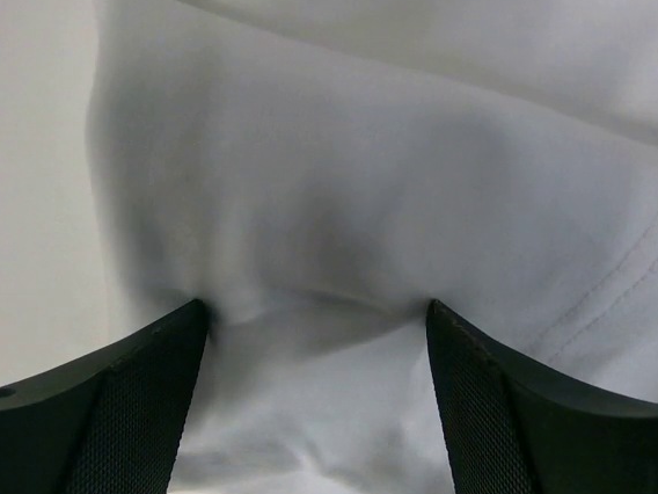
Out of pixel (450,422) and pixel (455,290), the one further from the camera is pixel (455,290).
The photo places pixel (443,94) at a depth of 11.7 centimeters.
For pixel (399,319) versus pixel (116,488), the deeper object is pixel (399,319).
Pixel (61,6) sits 11.1 centimeters from the camera.
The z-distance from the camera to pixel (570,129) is 12.2 centimeters.
